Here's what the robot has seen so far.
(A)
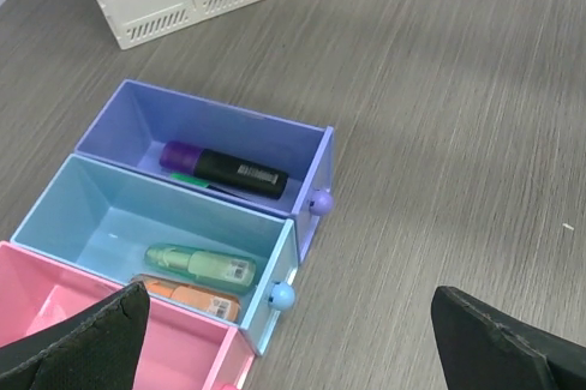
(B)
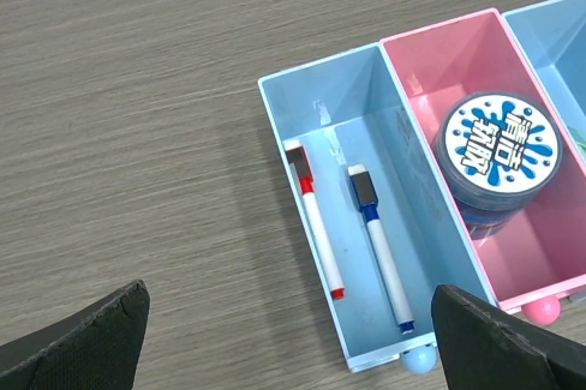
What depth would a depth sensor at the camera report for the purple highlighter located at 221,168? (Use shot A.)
380 millimetres
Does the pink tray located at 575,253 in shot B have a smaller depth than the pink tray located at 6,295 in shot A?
yes
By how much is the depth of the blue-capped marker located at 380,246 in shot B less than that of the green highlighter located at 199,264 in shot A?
49 millimetres
